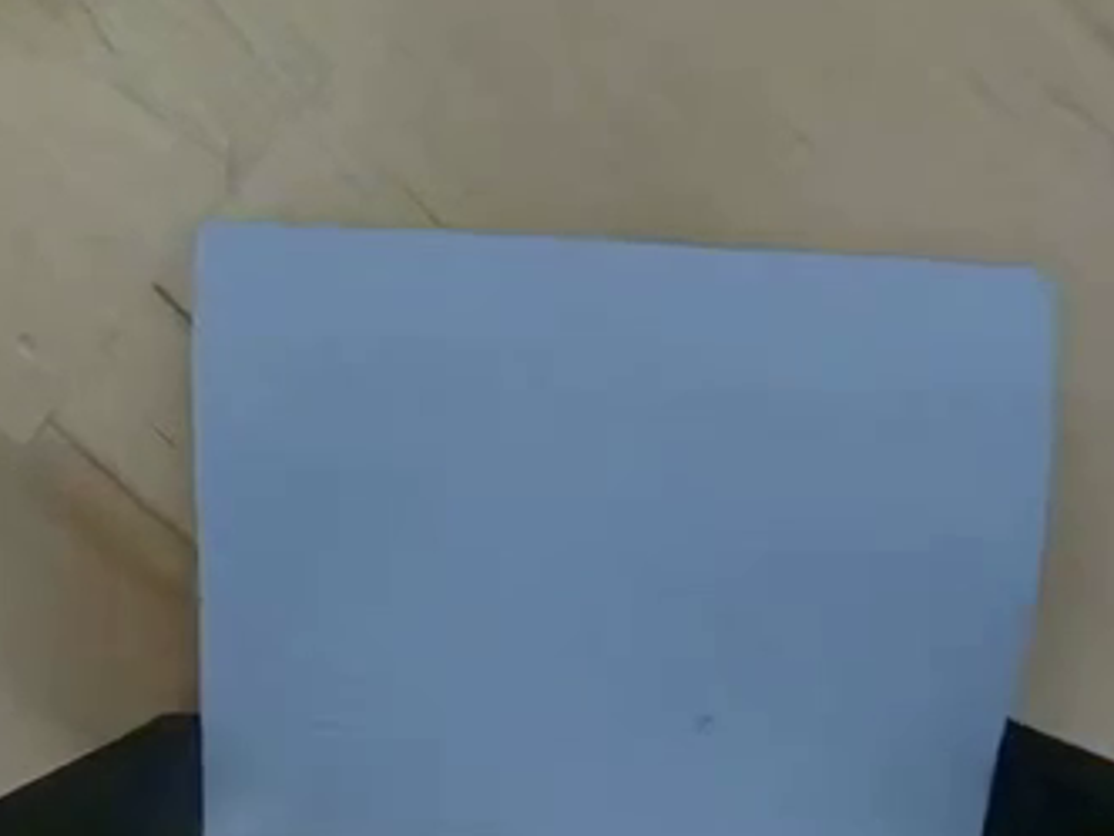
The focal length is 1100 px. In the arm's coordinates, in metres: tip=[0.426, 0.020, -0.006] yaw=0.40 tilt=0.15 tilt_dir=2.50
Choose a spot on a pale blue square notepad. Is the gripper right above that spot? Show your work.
Pale blue square notepad: pixel (622, 616)
Going straight down, the gripper lands at: (593, 758)
Offset right in the image ≈ 0.003 m
Offset up in the image ≈ 0.016 m
Image right, in the arm's axes = (cos(yaw), sin(yaw)) = (cos(0.40), sin(0.40)) = (0.921, 0.389)
Image up, in the arm's axes = (-sin(yaw), cos(yaw)) = (-0.389, 0.921)
Move = offset right * image right + offset up * image up = 0.003 * (0.921, 0.389) + 0.016 * (-0.389, 0.921) = (-0.003, 0.016) m
Goal = tip + move = (0.426, 0.020) + (-0.003, 0.016) = (0.423, 0.036) m
Length of the move = sqrt((-0.003)^2 + 0.016^2) = 0.016 m
Lined up (within 0.02 m)? 0.016 < 0.02, so yes
